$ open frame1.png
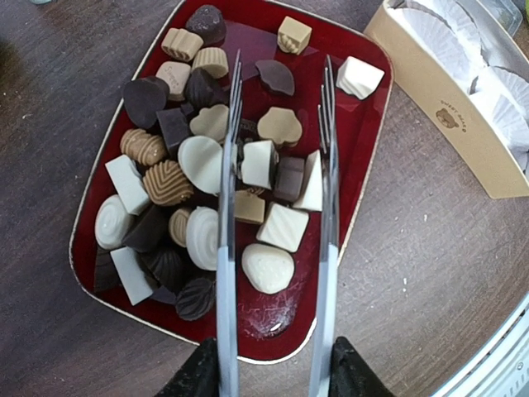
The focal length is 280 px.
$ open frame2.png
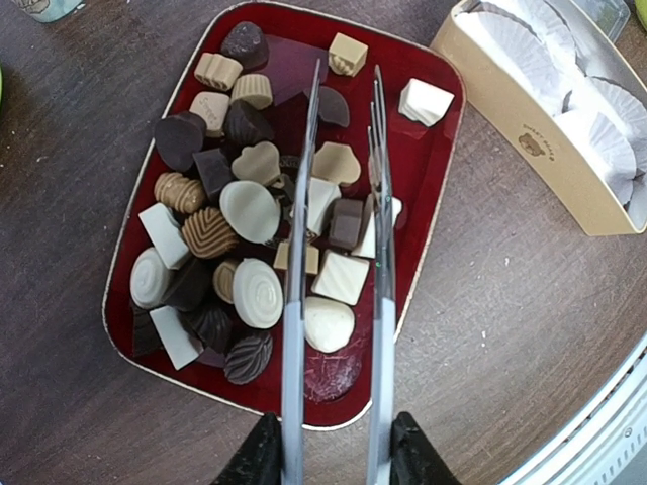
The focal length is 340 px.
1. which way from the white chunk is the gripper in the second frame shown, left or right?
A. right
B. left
A
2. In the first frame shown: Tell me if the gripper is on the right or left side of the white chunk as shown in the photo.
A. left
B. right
B
